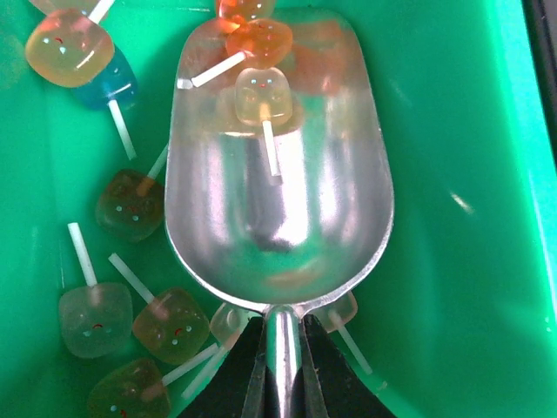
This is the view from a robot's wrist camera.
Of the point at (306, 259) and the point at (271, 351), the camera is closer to the point at (271, 351).
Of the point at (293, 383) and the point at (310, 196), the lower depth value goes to the point at (293, 383).
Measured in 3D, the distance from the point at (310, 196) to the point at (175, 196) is 4.2 centimeters.
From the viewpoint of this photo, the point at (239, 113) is 11.7 centimeters away.
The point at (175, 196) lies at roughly 10.3 centimeters from the camera.
